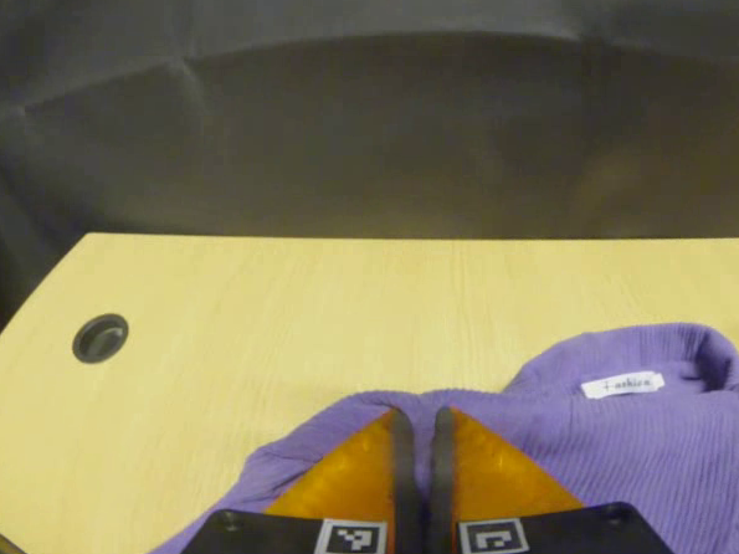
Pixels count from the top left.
The wooden table near [224, 323] vs the purple garment near [620, 449], which is nearer the lens? Answer in a sentence. -> When the wooden table near [224, 323] and the purple garment near [620, 449] are compared by distance to the camera, the closer is the purple garment.
Estimate the camera's range to the point at [395, 159]. Give it in m. Answer in a sentence. -> The distance from the camera to the point at [395, 159] is 0.298 metres.
What's the depth of the point at [393, 493] in this frame (m)? Answer in a sentence. -> Along the camera's viewing axis, the point at [393, 493] is 0.090 metres out.
From where this photo was taken, how far away is the point at [738, 196] (m)? Answer in a sentence. -> The image puts the point at [738, 196] at a depth of 0.255 metres.
The point at [357, 67] is how far from the camera (m)? Answer in a sentence. -> The image puts the point at [357, 67] at a depth of 0.250 metres.
If I'm looking through this camera, how far away is the point at [309, 446] (m)? Answer in a sentence. -> The estimated depth of the point at [309, 446] from the camera is 0.151 metres.
